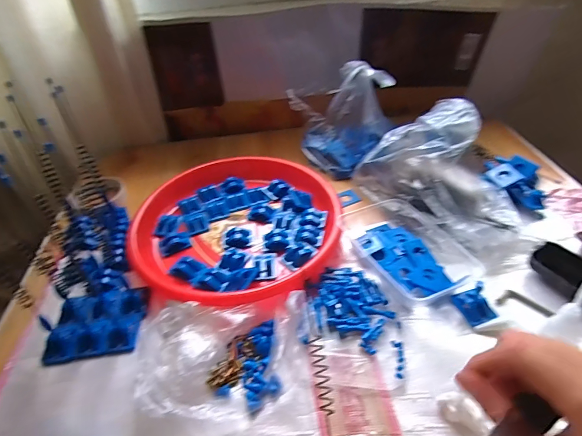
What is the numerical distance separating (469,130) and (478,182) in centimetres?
10.5

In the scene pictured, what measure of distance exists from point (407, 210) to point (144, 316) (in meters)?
0.376

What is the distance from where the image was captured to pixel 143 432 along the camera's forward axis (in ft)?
1.161

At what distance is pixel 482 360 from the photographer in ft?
0.719

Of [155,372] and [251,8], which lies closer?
[155,372]

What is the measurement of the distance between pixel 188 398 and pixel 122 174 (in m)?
0.470

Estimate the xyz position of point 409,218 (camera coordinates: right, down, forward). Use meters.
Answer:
(0.168, 0.000, 0.525)

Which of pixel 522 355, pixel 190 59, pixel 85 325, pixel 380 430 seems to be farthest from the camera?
pixel 190 59

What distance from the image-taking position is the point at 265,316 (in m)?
0.437

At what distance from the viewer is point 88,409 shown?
1.233 ft

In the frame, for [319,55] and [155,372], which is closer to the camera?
[155,372]

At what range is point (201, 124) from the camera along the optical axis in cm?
80.9

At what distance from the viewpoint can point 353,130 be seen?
63.5 cm

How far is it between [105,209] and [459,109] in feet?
1.717

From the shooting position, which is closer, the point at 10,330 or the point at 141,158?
the point at 10,330

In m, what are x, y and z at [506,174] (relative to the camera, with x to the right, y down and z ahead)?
(0.329, -0.067, 0.567)

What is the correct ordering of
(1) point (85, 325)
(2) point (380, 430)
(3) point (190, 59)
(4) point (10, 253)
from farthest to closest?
1. (4) point (10, 253)
2. (3) point (190, 59)
3. (1) point (85, 325)
4. (2) point (380, 430)

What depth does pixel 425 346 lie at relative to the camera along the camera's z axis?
16.02 inches

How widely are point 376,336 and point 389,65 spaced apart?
585 millimetres

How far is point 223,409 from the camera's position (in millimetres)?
364

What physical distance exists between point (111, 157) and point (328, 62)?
479 millimetres

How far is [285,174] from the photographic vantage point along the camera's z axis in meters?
0.631

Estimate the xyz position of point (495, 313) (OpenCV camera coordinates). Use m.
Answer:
(0.235, 0.109, 0.427)
